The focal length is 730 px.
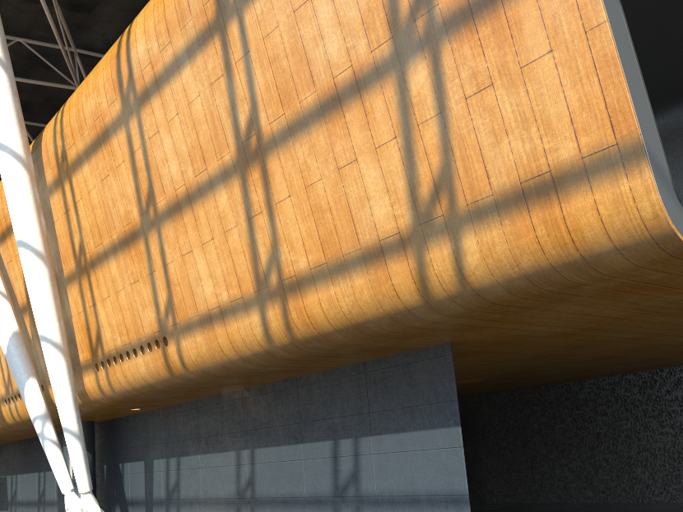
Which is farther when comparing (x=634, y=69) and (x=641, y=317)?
(x=641, y=317)

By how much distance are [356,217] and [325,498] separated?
500 cm

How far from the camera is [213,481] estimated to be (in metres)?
13.0

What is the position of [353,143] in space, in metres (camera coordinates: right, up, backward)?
(0.12, 1.13, -7.49)

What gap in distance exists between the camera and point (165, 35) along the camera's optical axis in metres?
9.67

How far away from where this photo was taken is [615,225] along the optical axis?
5647 mm

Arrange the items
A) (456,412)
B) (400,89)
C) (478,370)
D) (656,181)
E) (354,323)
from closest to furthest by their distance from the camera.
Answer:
(656,181), (400,89), (354,323), (456,412), (478,370)

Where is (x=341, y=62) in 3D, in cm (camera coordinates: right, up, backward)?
(-1, 192, -747)

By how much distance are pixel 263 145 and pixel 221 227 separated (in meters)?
1.39

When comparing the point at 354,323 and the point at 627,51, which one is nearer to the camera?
the point at 627,51

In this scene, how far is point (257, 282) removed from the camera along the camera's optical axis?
8.97m

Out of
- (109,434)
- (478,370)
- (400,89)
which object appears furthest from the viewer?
(109,434)

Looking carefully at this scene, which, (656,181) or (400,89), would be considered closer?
(656,181)

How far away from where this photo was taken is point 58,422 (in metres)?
16.5

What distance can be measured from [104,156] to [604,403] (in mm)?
13843

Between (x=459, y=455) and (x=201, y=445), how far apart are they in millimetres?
6365

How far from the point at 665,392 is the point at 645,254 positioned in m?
13.5

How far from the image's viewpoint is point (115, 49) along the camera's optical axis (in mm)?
10875

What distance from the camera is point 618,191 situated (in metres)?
5.57

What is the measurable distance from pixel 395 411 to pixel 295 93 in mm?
4343

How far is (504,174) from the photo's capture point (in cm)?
627

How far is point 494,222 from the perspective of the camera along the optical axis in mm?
6386

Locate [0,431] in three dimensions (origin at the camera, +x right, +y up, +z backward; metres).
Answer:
(-8.93, -4.59, -18.37)
